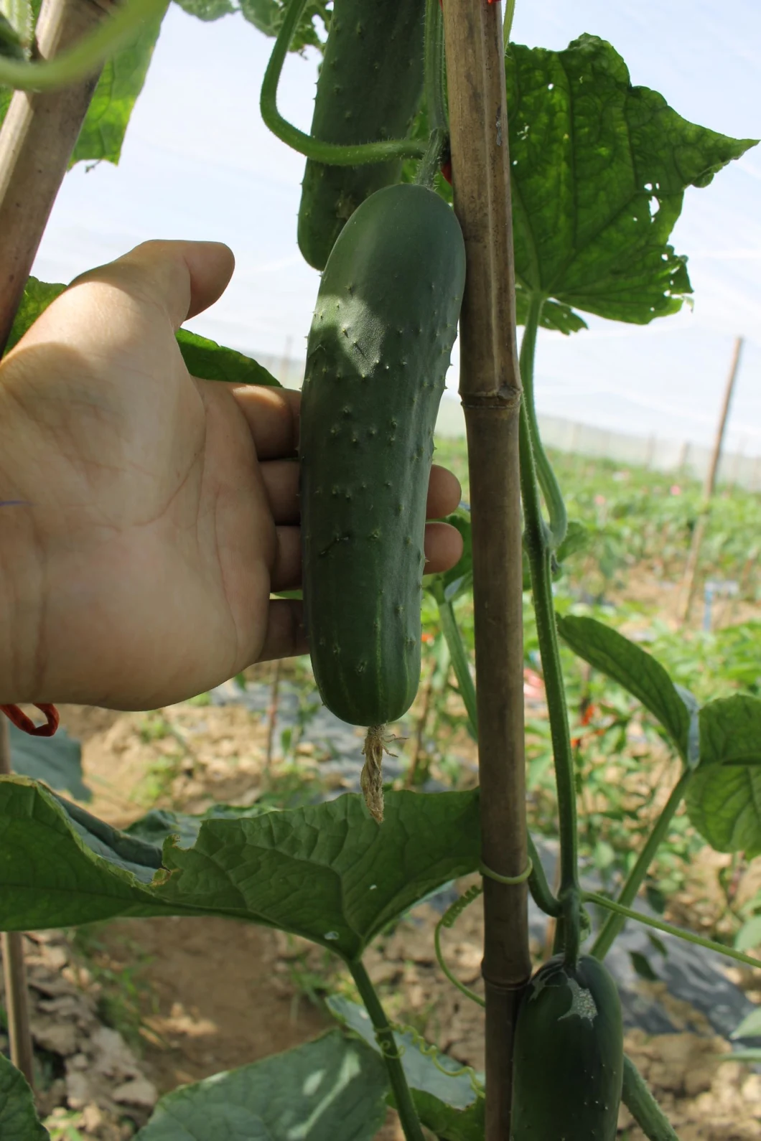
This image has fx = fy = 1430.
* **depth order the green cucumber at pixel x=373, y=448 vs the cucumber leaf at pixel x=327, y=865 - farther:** The cucumber leaf
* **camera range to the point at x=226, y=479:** 544mm
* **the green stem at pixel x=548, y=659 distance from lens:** 508mm
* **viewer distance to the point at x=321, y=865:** 522mm
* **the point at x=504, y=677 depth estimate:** 477mm
